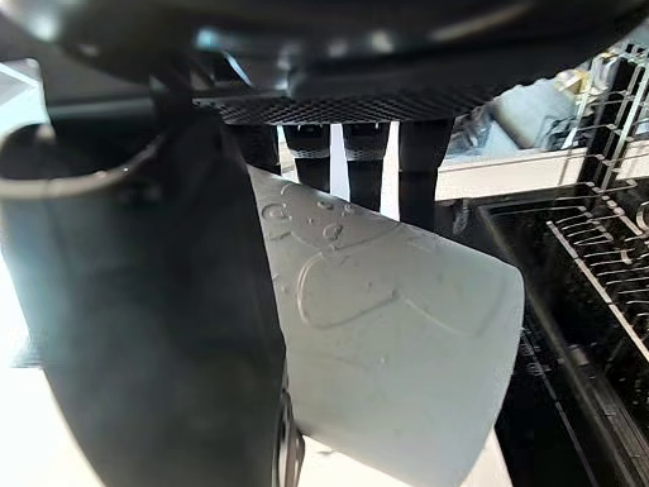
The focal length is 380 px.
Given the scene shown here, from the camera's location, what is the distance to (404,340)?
0.084m

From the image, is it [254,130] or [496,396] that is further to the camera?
[254,130]

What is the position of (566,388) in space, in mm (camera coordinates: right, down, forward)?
(255, 154, 400)

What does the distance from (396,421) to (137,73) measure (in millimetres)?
78

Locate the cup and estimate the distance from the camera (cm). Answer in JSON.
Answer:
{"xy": [395, 347], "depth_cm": 8.3}

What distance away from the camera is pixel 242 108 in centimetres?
7.8

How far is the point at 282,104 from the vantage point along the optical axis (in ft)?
0.253

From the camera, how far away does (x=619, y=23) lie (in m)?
0.049

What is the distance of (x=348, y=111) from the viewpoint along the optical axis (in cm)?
7.9

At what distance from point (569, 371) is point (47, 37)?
1.659 ft

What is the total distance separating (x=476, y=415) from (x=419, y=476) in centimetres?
1.8

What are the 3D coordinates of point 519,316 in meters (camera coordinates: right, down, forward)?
(0.045, 0.017, 0.088)

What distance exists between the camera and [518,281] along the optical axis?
0.094 metres

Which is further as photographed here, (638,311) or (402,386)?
(638,311)

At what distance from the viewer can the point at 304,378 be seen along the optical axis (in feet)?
0.273

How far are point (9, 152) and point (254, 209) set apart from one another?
3.1cm

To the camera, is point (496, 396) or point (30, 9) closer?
point (30, 9)

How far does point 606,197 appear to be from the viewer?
603 millimetres
